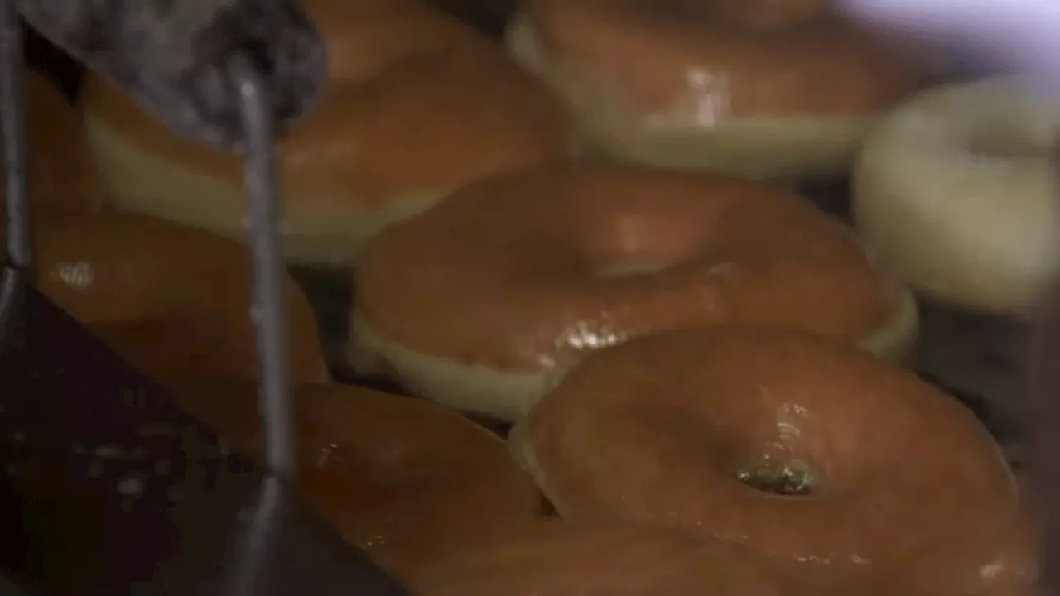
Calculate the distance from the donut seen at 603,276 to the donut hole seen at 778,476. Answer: 2.4 inches
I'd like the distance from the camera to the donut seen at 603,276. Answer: 15.5 inches
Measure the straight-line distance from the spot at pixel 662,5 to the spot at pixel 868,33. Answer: 1.9 inches
